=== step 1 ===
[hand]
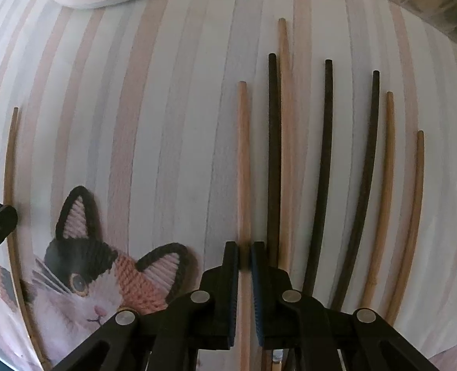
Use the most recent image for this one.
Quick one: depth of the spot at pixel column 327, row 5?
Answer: 0.133 metres from the camera.
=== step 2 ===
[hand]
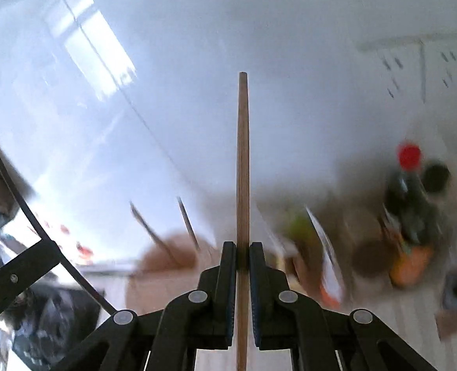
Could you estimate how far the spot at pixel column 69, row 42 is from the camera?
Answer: Its depth is about 0.202 metres.
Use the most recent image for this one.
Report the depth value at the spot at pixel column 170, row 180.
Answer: 0.339 metres, roughly.
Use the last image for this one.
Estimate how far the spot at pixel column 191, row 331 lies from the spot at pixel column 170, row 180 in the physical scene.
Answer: About 0.289 metres apart.
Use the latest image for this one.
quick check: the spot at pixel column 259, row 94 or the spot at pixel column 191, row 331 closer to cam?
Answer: Looks like the spot at pixel column 191, row 331.
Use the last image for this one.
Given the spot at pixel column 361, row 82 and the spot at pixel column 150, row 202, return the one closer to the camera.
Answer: The closer one is the spot at pixel column 361, row 82.
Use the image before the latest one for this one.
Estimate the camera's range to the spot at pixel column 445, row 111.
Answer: Approximately 0.135 metres.
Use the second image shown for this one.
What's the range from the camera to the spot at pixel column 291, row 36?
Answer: Around 0.198 metres.
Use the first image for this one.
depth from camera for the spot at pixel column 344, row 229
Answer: I'd estimate 0.141 metres.
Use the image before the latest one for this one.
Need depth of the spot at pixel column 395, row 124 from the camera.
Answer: Its depth is about 0.135 metres.
